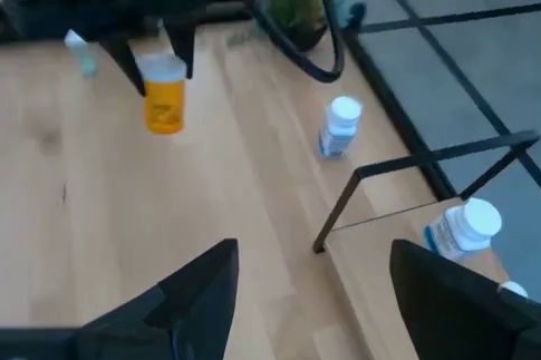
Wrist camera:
The overall length of the orange medicine bottle @ (162, 67) works out to 3 inches.
From the lens, the orange medicine bottle @ (162, 67) is about 13 inches away.
Between the small bottle @ (457, 235) and the orange medicine bottle @ (162, 67), the distance is 13 inches.
